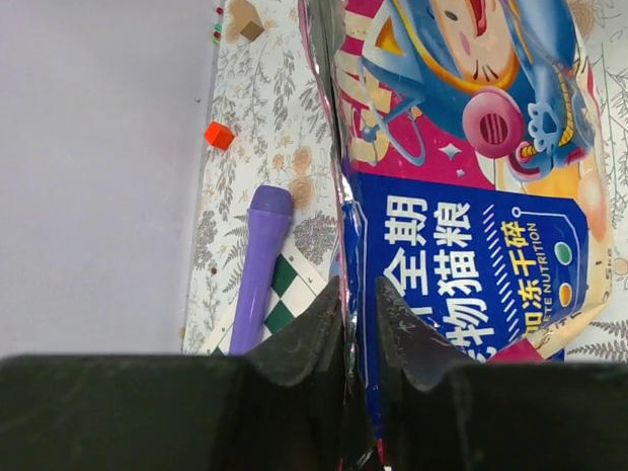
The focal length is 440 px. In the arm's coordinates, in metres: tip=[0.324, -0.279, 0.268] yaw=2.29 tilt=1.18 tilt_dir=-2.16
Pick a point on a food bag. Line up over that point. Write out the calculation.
Food bag: at (453, 66)
Spot straight below the gripper: (529, 313)
Offset right in the picture ≈ 0.024 m (measured parallel to the ground, though from here the point appears left of the landing spot)
Offset up in the picture ≈ 0.097 m
Picture right, in the arm's axes = (cos(yaw), sin(yaw)) = (cos(2.29), sin(2.29)) = (-0.659, 0.752)
Picture up, in the arm's axes = (-sin(yaw), cos(yaw)) = (-0.752, -0.659)
Move = offset right × picture right + offset up × picture up = 0.024 × (-0.659, 0.752) + 0.097 × (-0.752, -0.659) = (-0.089, -0.046) m
Target = tip + move = (0.324, -0.279) + (-0.089, -0.046) = (0.235, -0.325) m
Distance to move = √((-0.089)² + (-0.046)²) = 0.100 m
Lined up to begin with (within 0.02 m)? 0.100 ≥ 0.02, so no
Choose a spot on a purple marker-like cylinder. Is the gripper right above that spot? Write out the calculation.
Purple marker-like cylinder: at (271, 208)
Spot straight below the gripper: (529, 313)
Offset right in the picture ≈ -0.251 m
Offset up in the picture ≈ 0.117 m
Picture right, in the arm's axes = (cos(yaw), sin(yaw)) = (cos(2.29), sin(2.29)) = (-0.659, 0.752)
Picture up, in the arm's axes = (-sin(yaw), cos(yaw)) = (-0.752, -0.659)
Move = offset right × picture right + offset up × picture up = -0.251 × (-0.659, 0.752) + 0.117 × (-0.752, -0.659) = (0.077, -0.266) m
Target = tip + move = (0.324, -0.279) + (0.077, -0.266) = (0.401, -0.545) m
Distance to move = √(0.077² + (-0.266)²) = 0.277 m
Lined up (within 0.02 m)? 0.277 ≥ 0.02, so no
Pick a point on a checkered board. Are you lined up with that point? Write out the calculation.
Checkered board: at (298, 283)
Spot straight below the gripper: (529, 313)
Offset right in the picture ≈ -0.244 m
Offset up in the picture ≈ 0.039 m
Picture right, in the arm's axes = (cos(yaw), sin(yaw)) = (cos(2.29), sin(2.29)) = (-0.659, 0.752)
Picture up, in the arm's axes = (-sin(yaw), cos(yaw)) = (-0.752, -0.659)
Move = offset right × picture right + offset up × picture up = -0.244 × (-0.659, 0.752) + 0.039 × (-0.752, -0.659) = (0.131, -0.209) m
Target = tip + move = (0.324, -0.279) + (0.131, -0.209) = (0.455, -0.488) m
Distance to move = √(0.131² + (-0.209)²) = 0.247 m
Lined up (within 0.02 m)? 0.247 ≥ 0.02, so no
